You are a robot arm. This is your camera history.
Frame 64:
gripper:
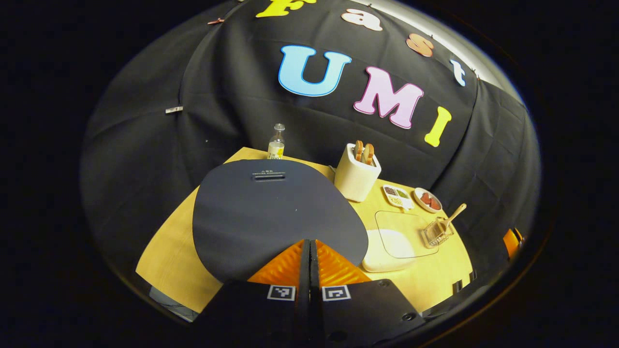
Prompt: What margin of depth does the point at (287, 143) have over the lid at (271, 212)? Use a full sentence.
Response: Along the optical axis, the point at (287, 143) lies beyond the lid at (271, 212) by 0.537 metres.

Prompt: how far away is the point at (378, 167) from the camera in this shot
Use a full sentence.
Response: Looking through the camera, the point at (378, 167) is about 0.482 metres away.

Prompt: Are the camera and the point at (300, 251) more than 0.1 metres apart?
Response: Yep.

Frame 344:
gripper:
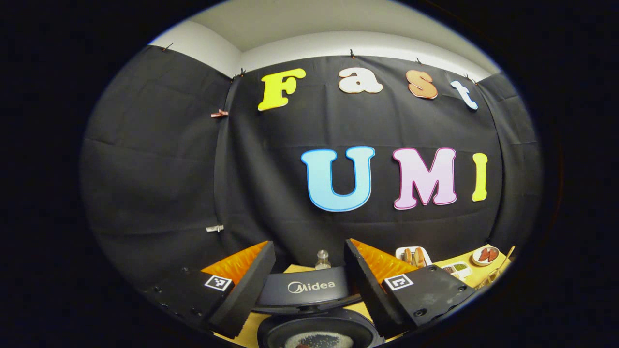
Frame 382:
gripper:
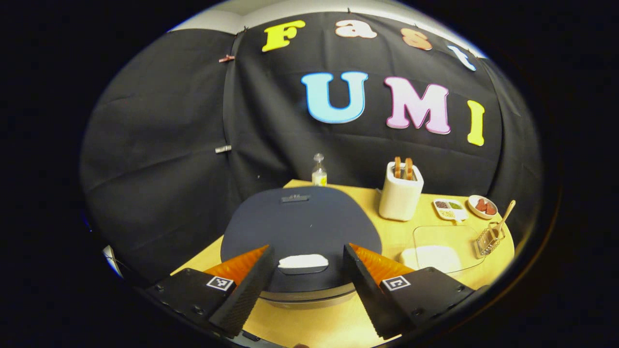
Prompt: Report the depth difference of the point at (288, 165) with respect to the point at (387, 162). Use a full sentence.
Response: Behind the point at (387, 162), at a greater camera distance, sits the point at (288, 165), by 0.148 metres.

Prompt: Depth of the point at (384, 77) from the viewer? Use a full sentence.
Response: From the lens, the point at (384, 77) is about 0.516 metres away.

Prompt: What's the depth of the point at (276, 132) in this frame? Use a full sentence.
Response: The z-distance from the camera to the point at (276, 132) is 0.763 metres.

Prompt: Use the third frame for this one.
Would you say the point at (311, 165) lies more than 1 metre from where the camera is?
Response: Nope.

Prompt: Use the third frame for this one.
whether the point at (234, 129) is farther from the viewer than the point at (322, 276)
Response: Yep.

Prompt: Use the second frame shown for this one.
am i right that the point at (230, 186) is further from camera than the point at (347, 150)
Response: Yep.

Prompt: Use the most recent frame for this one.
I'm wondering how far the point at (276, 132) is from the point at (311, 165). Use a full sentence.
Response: The 3D distance between the point at (311, 165) and the point at (276, 132) comes to 0.270 metres.

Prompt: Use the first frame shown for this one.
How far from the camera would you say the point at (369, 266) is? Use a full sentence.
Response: Looking through the camera, the point at (369, 266) is about 0.284 metres away.

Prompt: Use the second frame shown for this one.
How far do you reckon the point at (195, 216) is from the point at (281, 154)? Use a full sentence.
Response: Taking depth into account, the point at (195, 216) and the point at (281, 154) are 0.557 metres apart.

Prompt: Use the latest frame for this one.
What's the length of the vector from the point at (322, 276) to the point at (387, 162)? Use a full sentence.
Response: From the point at (322, 276) to the point at (387, 162) it is 0.679 metres.

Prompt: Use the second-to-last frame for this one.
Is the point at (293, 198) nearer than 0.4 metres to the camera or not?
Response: Nope.

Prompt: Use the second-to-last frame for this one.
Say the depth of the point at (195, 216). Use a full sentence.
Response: The distance between the camera and the point at (195, 216) comes out to 0.582 metres.

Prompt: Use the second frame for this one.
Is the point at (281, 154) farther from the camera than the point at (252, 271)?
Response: Yep.

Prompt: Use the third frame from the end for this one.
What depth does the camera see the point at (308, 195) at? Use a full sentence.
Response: The point at (308, 195) appears at a camera distance of 0.219 metres.

